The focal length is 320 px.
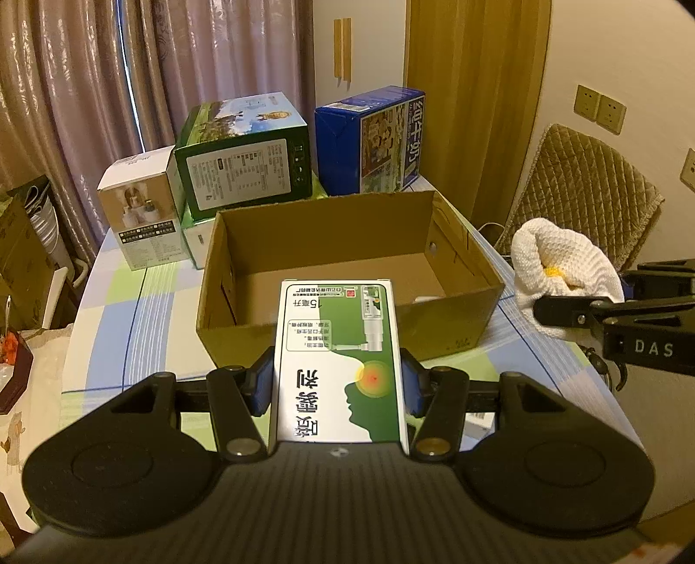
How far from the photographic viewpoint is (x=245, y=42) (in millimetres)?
1093

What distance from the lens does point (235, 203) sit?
486 millimetres

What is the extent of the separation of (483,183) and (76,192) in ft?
5.834

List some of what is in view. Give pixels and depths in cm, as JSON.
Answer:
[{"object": "green-and-white medicine carton", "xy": [338, 365], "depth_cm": 13.2}]

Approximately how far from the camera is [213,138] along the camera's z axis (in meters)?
0.414

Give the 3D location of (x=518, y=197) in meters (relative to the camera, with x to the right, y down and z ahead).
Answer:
(0.632, -0.276, 0.995)

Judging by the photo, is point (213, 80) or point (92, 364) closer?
point (92, 364)

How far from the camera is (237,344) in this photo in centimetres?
31.4

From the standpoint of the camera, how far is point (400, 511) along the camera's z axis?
43 millimetres

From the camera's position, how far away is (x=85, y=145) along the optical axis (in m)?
1.072

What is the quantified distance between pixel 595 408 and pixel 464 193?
0.759m

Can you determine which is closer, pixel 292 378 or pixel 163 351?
pixel 292 378

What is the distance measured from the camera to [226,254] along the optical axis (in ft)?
1.473

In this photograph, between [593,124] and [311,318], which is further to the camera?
[593,124]

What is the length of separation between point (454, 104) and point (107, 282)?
899 mm

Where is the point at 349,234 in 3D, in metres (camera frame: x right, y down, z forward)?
(0.016, -0.066, 0.510)

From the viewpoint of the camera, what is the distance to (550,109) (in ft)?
2.468

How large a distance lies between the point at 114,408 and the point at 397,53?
2.705 feet
